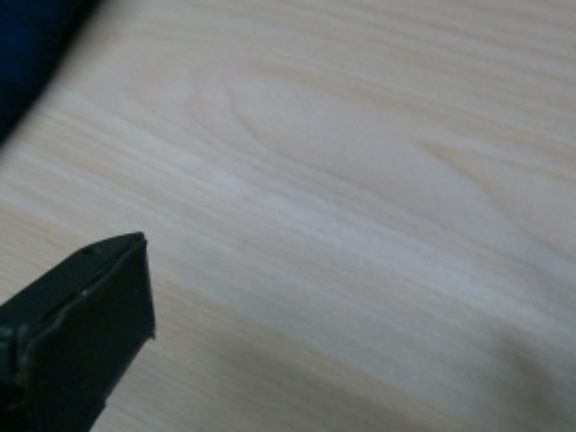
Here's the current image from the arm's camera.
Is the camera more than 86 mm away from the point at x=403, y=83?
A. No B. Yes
B
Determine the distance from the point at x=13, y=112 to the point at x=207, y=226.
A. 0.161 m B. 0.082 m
B
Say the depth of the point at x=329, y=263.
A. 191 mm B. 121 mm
B
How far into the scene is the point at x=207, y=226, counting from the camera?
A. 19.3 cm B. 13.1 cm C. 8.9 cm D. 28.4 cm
B
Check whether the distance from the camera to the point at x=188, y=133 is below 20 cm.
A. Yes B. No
A
